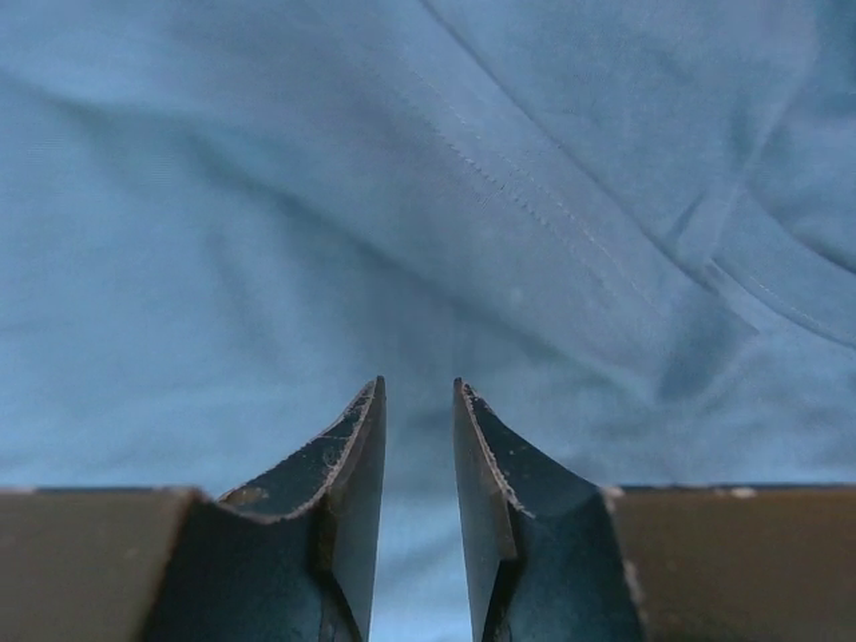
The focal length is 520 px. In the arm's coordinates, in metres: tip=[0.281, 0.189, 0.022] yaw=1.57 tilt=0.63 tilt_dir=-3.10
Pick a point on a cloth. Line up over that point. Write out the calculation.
Cloth: at (575, 206)
Where the gripper would land: (420, 380)
Error right in the image ≈ 0.044 m
Error up in the image ≈ 0.052 m
Image right, in the arm's axes = (cos(yaw), sin(yaw)) = (cos(1.57), sin(1.57)) = (0.001, 1.000)
Image up, in the arm's axes = (-sin(yaw), cos(yaw)) = (-1.000, 0.001)
Move = error right × image right + error up × image up = 0.044 × (0.001, 1.000) + 0.052 × (-1.000, 0.001) = (-0.052, 0.044) m
New position = tip + move = (0.281, 0.189) + (-0.052, 0.044) = (0.229, 0.233) m
Distance to move = √((-0.052)² + 0.044²) = 0.068 m
Lined up already (within 0.02 m)? 0.068 ≥ 0.02, so no
